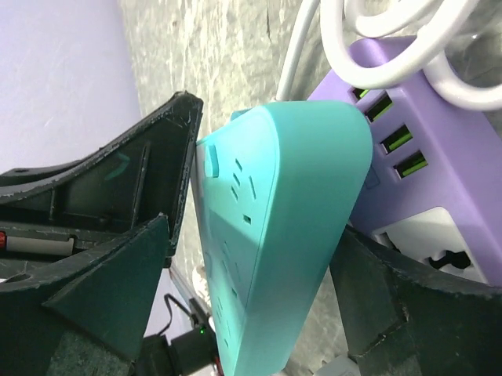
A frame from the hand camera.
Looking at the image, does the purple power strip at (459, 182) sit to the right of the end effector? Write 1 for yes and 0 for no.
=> 1
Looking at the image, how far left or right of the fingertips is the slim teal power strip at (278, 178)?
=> 11mm right
